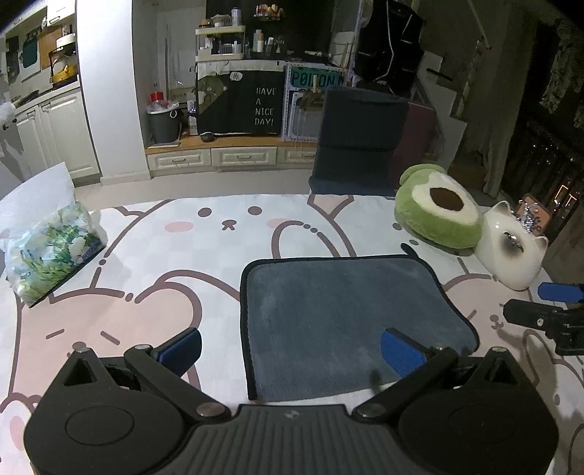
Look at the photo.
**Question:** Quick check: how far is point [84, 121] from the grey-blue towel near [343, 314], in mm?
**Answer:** approx. 2211 mm

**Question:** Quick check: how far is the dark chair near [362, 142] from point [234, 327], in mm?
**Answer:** approx. 1032 mm

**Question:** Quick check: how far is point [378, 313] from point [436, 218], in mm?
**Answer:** approx. 206 mm

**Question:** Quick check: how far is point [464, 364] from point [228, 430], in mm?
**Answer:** approx. 85 mm

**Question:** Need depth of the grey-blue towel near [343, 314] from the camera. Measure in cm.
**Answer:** approx. 33.1 cm

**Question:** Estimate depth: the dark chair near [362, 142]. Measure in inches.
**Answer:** approx. 41.8 in

